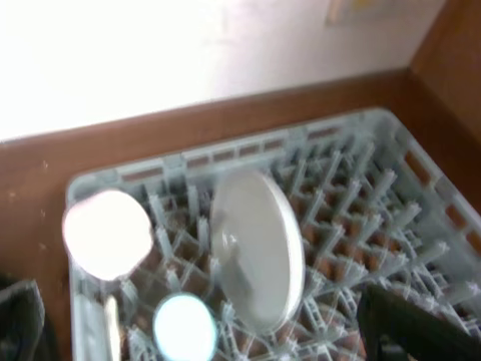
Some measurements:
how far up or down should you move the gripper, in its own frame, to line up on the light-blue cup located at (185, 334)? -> 0.212 metres down.
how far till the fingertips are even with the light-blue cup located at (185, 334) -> Approx. 0.166 metres.
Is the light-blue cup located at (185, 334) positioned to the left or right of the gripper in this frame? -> Left.
